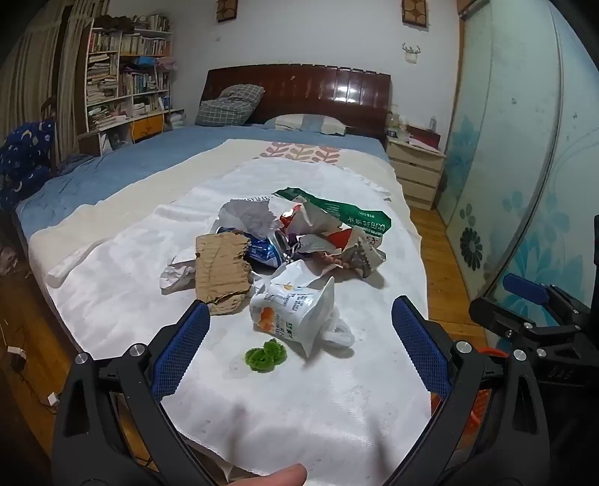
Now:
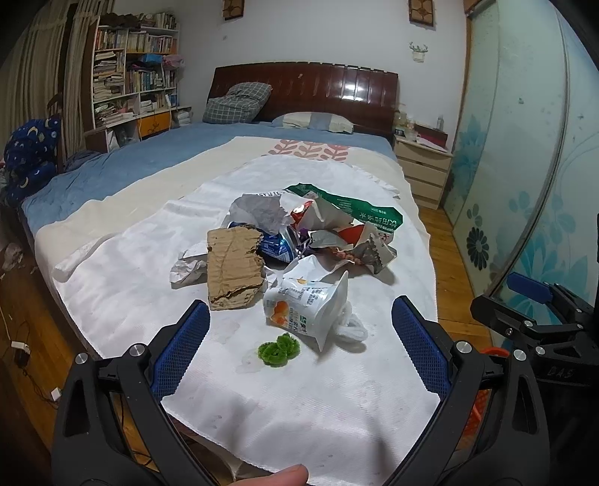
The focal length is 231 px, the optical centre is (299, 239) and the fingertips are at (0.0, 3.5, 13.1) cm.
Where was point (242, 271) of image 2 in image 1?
[230, 277]
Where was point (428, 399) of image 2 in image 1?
[418, 404]
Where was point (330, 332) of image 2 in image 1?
[317, 337]
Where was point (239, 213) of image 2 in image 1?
[228, 218]
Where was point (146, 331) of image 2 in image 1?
[137, 337]
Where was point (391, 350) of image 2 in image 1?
[379, 355]
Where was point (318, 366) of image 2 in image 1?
[306, 371]
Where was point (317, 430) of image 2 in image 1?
[305, 435]
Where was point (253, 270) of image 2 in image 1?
[240, 276]
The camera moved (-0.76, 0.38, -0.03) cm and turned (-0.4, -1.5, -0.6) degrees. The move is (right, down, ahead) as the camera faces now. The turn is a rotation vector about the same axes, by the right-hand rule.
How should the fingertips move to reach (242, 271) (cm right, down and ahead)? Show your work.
Same point in image 1: (230, 277)
Lens distortion: small
With the camera's turn undone = (230, 277) rotated by (0.4, 1.5, 0.6) degrees = (236, 274)
Shift in x = 236 - 242 = -6 px, too small to triangulate
Depth ≈ 23.8 cm
Right of the camera ≈ -6.0 cm
Down from the camera ≈ 3.4 cm
Offset = (right, down, depth) - fingertips = (-6.0, 3.4, 23.8) - (0.0, 3.5, 13.1) = (-6.0, -0.1, 10.7) cm
Would closing now pinch that exact spot? no
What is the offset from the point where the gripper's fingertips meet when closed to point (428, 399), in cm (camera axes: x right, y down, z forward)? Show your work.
Same point in image 1: (418, 404)
Lens distortion: too large to triangulate
Depth ≈ 15.8 cm
Right of the camera ≈ 12.7 cm
Down from the camera ≈ 15.7 cm
Offset = (right, down, depth) - fingertips = (12.7, 15.7, 15.8) - (0.0, 3.5, 13.1) = (12.7, 12.2, 2.7) cm
Would closing now pinch that exact spot? no
